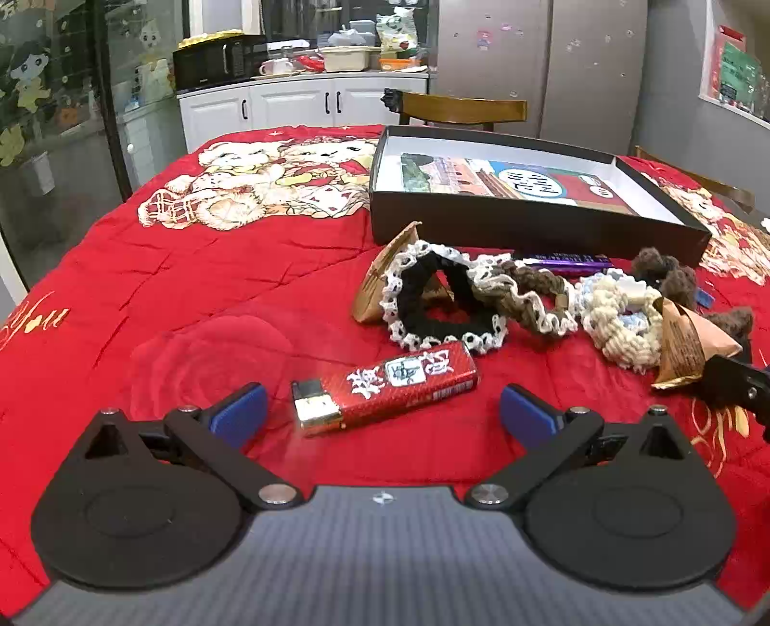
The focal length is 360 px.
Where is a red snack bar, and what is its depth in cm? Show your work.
Location: (388, 385)
Edge pixels: (294, 412), (476, 366)
Size in pixels = sqrt((476 - 294)**2 + (412 - 366)**2) = 188 px
True size ~ 8.2 cm
Distance from the camera = focal length * true size / size in pixels = 360 * 8.2 / 188 = 15.7 cm
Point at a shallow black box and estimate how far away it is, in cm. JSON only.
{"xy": [525, 227], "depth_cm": 24.5}
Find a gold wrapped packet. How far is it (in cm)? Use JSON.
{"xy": [688, 342], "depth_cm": 13.8}
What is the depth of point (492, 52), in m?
1.10
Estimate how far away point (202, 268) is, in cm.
23.7
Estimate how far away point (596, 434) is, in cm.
8.0
